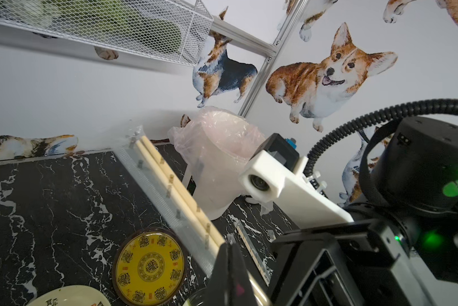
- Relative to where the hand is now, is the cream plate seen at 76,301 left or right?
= left
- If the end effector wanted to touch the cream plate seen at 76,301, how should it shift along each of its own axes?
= Left 25.5 cm; down 26.6 cm; forward 10.8 cm
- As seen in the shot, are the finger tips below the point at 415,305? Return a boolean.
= False
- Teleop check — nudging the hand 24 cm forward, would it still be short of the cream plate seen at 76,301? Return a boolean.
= False
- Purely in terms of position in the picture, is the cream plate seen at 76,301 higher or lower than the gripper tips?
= Lower
